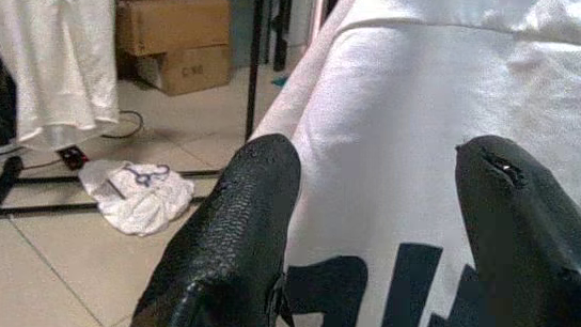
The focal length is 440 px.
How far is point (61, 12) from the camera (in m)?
1.038
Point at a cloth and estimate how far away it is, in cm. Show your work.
Pixel: (141, 197)
Endpoints: (90, 195), (188, 203)
Span in the image = √((188 − 90)² + (203 − 195)²) = 98 px
Real span ≈ 28.6 cm
Distance = focal length × real span ÷ span in the image = 440 × 28.6 ÷ 98 = 128.4 cm
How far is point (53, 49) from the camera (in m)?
1.048
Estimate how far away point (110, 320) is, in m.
0.945
